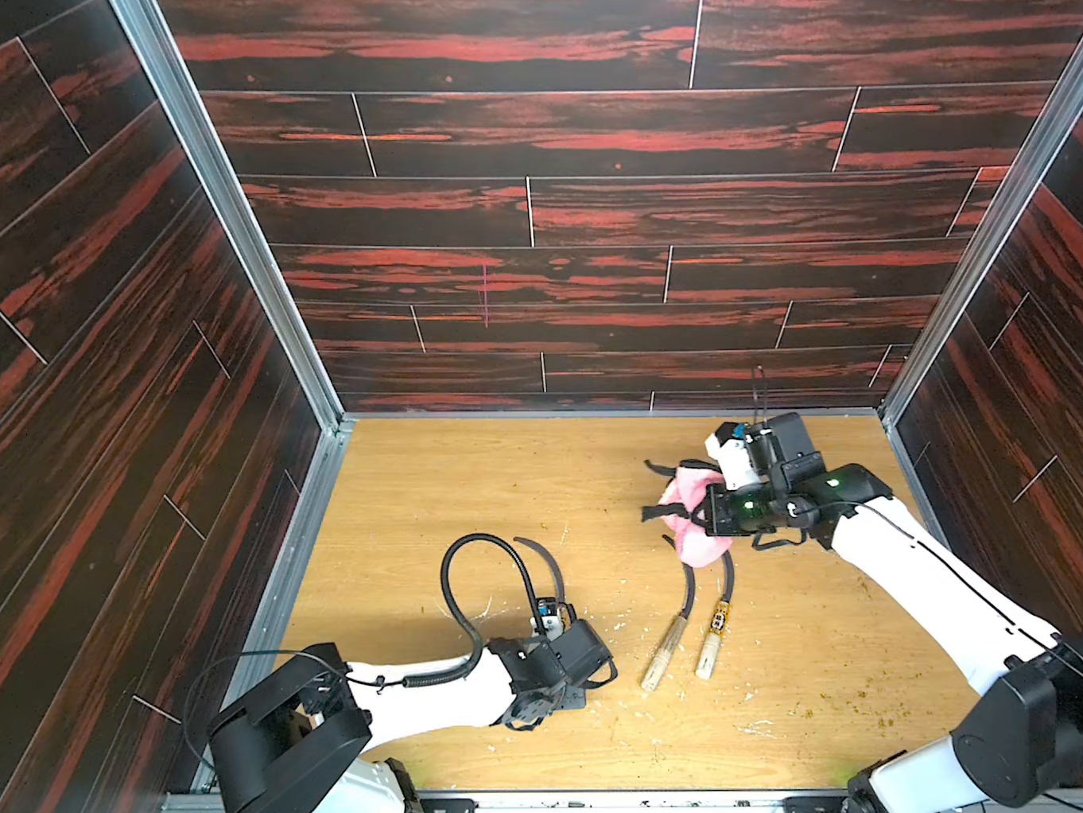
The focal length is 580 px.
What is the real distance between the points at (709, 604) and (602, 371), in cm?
49.5
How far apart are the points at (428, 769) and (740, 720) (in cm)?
44.7
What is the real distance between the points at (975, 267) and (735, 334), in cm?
39.4
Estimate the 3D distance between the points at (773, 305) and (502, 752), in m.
0.85
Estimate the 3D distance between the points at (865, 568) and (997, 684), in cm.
14.5
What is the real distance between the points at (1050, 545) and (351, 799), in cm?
94.6
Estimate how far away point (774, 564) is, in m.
1.01
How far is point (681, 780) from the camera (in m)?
0.80
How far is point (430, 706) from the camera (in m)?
0.51
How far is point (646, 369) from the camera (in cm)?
116.4
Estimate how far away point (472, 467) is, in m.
1.15
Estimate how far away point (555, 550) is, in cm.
102.5
